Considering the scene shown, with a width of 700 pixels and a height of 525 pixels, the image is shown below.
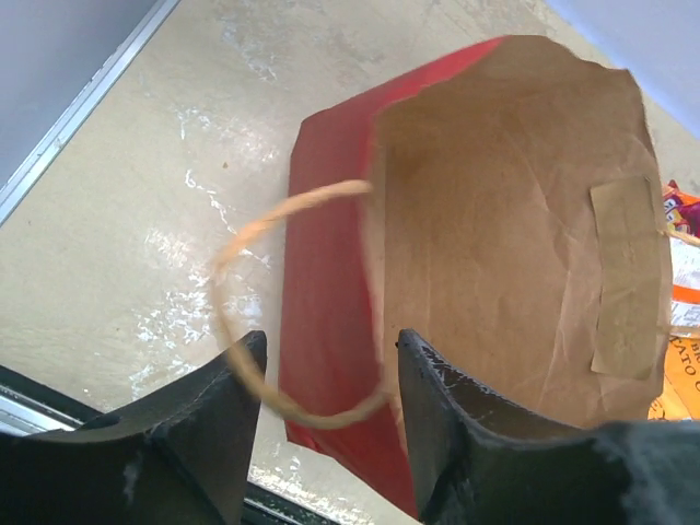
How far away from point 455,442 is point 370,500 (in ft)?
1.468

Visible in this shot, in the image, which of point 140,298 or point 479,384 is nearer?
point 479,384

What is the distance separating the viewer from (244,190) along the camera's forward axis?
44.0cm

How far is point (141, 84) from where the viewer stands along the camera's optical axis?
1.369 ft

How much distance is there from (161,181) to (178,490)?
0.401 m

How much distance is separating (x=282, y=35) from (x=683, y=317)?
0.552 m

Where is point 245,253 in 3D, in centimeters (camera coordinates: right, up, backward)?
(-11.3, 1.3, -43.6)

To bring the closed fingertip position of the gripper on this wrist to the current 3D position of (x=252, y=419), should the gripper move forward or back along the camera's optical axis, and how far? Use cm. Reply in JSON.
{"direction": "back", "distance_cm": 2.8}

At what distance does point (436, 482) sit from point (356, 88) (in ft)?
1.542

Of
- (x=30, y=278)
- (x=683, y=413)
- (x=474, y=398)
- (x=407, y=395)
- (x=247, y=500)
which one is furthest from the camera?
(x=683, y=413)

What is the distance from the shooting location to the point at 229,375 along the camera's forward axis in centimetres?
10.0

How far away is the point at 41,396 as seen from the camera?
1.234ft

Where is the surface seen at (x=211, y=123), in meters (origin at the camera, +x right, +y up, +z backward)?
(-0.148, 0.147, -0.435)

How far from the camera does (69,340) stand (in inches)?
15.16

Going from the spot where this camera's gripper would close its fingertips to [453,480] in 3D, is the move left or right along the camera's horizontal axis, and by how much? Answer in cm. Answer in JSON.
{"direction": "right", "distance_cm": 2.5}

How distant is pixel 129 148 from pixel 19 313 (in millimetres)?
180

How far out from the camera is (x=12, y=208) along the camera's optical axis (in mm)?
381

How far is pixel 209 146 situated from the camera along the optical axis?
43.2cm

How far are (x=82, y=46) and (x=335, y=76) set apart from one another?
0.808 feet

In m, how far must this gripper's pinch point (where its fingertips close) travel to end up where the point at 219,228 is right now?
0.316

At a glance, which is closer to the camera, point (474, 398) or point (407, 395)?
point (474, 398)

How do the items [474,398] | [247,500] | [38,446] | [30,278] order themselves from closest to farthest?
[38,446] → [474,398] → [30,278] → [247,500]

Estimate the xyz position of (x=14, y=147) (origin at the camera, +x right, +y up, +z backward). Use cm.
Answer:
(-30.6, 10.7, -37.7)

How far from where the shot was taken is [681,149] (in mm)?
632

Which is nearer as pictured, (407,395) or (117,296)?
(407,395)

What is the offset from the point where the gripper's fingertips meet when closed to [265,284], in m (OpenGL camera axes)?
(-0.085, 0.006, -0.291)

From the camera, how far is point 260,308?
436 mm
